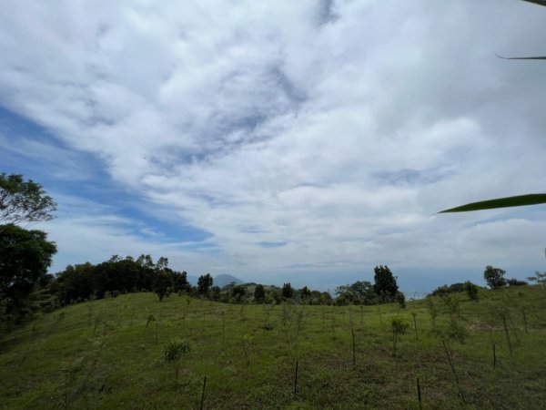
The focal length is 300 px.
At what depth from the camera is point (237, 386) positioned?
1031cm

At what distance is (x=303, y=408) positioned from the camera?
343 inches

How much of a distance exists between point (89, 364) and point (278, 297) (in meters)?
20.3

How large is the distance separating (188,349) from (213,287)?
81.3 ft

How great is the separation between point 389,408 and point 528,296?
18.9 m

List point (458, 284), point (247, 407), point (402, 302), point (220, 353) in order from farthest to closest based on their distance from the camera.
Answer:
point (458, 284)
point (402, 302)
point (220, 353)
point (247, 407)

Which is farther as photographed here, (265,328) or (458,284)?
(458,284)

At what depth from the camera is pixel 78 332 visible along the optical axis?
19.7 m

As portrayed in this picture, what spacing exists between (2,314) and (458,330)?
24.6 meters

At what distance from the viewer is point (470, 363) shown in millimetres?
11305

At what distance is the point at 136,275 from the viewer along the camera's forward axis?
47.5 meters

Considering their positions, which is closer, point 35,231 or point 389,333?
point 389,333

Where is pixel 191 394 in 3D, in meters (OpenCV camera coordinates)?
(-2.68, 6.24, 10.02)

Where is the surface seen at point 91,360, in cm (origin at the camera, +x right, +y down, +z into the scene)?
(-746, 638, 1253)

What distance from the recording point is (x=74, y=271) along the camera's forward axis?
4766 cm

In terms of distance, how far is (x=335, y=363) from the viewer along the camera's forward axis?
11.8 meters

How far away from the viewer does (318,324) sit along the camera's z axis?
18156 millimetres

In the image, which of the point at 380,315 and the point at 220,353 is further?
the point at 380,315

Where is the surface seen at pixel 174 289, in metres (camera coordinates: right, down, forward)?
(-11.17, 9.53, 34.50)

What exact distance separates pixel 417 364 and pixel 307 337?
5.39 meters

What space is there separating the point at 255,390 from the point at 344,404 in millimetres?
2864

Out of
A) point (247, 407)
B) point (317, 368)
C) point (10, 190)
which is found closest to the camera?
point (247, 407)

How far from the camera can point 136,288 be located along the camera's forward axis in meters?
45.4
